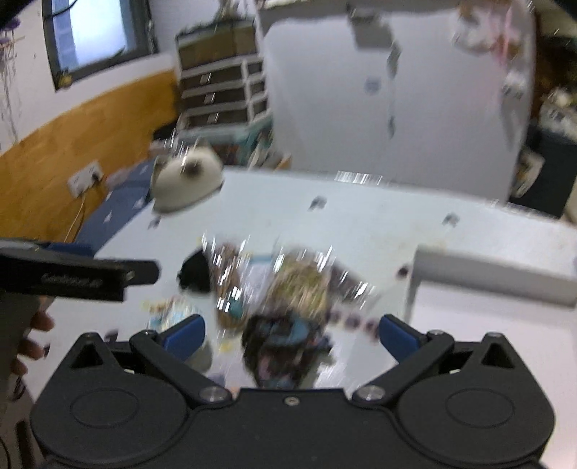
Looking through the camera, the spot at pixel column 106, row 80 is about 794 mm away.
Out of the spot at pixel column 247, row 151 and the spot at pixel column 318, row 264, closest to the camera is the spot at pixel column 318, row 264.
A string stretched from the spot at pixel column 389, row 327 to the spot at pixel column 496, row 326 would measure 272 mm.
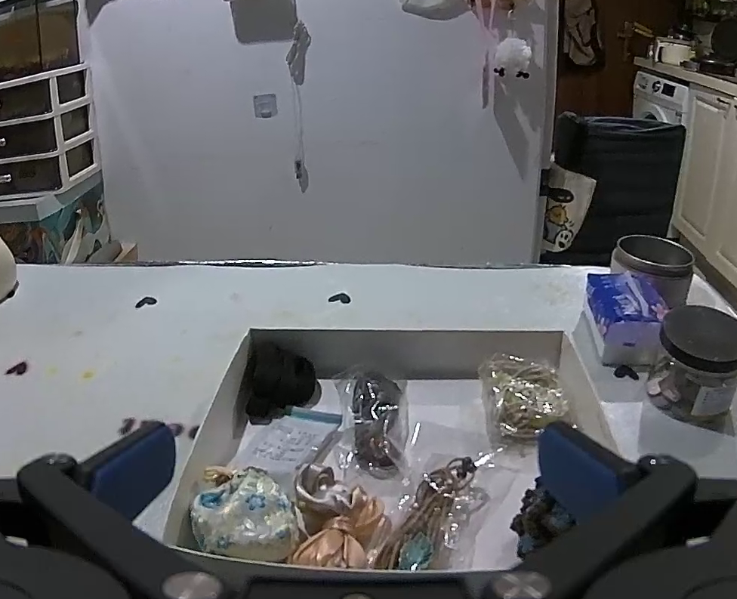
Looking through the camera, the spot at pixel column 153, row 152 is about 1348 mm away.
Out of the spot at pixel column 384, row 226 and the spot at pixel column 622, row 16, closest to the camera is the spot at pixel column 384, row 226.
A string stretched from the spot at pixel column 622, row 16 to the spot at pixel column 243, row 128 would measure 2725 mm.
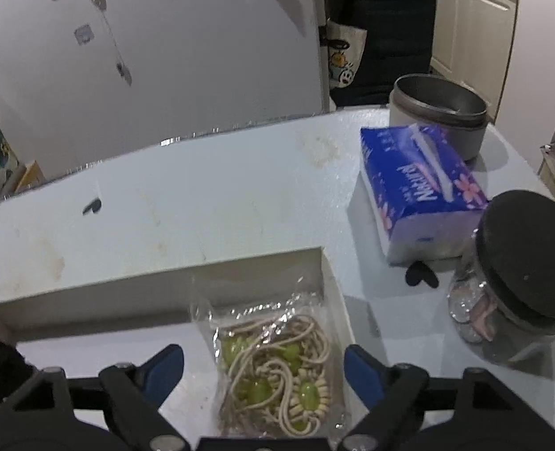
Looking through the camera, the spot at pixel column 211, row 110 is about 1006 mm away.
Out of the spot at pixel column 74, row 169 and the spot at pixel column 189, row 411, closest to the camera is the spot at pixel column 189, row 411.
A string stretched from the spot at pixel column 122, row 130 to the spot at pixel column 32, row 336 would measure 927 mm.
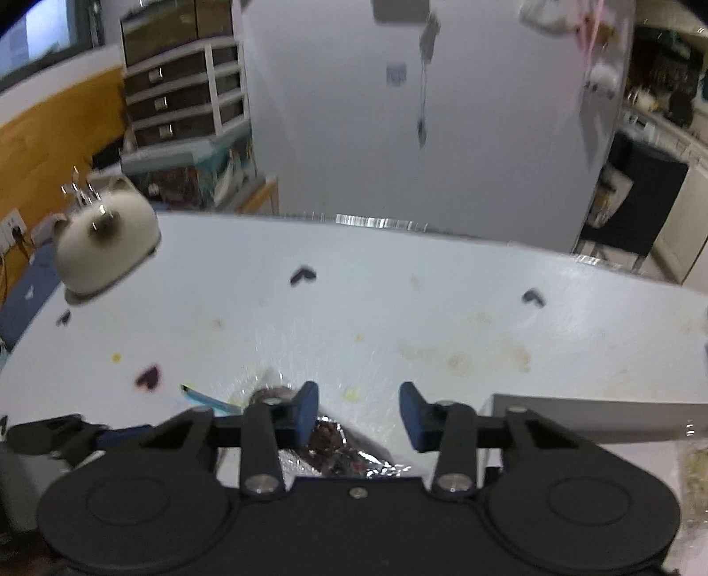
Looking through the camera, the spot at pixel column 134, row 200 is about 360 mm away.
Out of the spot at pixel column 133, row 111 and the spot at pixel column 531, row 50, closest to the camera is the spot at pixel column 531, row 50.
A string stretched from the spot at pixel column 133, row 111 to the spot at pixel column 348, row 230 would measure 889 mm.
